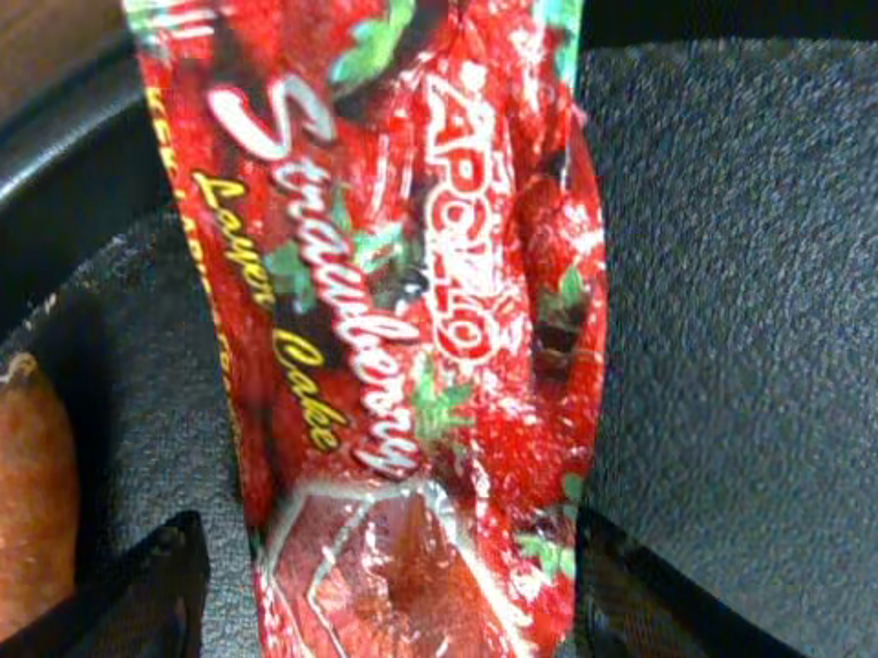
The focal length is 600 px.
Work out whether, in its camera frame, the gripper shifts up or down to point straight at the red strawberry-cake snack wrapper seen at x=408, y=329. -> Up
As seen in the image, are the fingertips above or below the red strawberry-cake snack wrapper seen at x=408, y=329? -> Below
